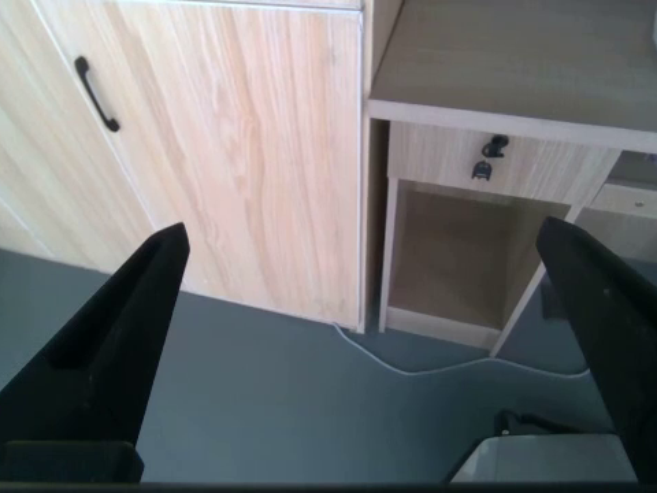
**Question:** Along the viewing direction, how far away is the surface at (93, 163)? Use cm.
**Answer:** Approximately 83 cm.

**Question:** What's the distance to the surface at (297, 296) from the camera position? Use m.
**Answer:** Approximately 1.01 m.

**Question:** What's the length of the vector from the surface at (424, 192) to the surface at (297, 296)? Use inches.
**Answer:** Approximately 19 in.

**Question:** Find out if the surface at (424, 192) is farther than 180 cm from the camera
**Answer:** No.

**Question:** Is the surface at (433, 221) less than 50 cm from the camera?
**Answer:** No.

